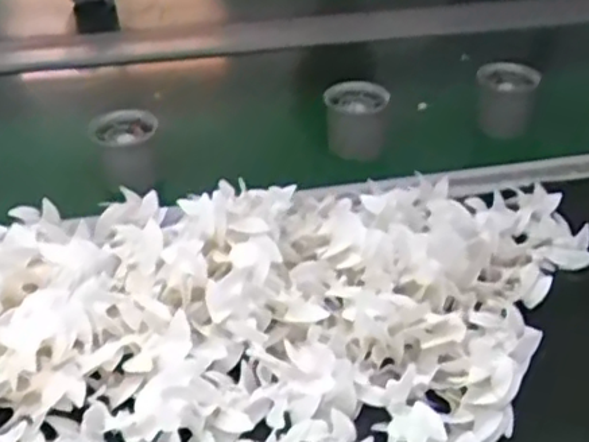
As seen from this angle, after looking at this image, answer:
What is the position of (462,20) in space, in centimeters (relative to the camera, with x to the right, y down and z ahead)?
(21.0, -24.9, 96.0)

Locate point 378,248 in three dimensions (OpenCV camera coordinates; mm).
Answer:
(53, 17, 489)

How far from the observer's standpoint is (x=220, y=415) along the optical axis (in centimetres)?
45.2

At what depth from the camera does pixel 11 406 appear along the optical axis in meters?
0.45

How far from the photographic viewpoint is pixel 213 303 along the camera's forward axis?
0.47 meters

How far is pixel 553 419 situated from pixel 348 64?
59.7 cm

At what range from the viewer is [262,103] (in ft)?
3.09

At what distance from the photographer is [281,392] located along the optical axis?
0.45 meters

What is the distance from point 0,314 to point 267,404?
167 mm

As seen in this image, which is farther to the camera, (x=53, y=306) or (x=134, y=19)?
(x=134, y=19)

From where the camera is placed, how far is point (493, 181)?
66.1cm

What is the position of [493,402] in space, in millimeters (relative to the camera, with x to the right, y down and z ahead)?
(111, 101, 430)

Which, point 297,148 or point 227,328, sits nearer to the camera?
point 227,328

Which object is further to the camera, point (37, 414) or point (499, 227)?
point (499, 227)

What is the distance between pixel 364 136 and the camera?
68.4 cm

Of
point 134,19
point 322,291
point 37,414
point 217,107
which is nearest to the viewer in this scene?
point 37,414

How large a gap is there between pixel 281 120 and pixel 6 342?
0.58 metres

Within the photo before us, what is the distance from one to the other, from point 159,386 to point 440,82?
57.4cm

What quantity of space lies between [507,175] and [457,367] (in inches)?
10.49

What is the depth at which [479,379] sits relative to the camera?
43.4cm

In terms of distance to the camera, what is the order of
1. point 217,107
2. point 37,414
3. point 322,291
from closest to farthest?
1. point 37,414
2. point 322,291
3. point 217,107

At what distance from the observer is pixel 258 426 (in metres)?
0.45

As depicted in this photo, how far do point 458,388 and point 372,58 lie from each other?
0.58m
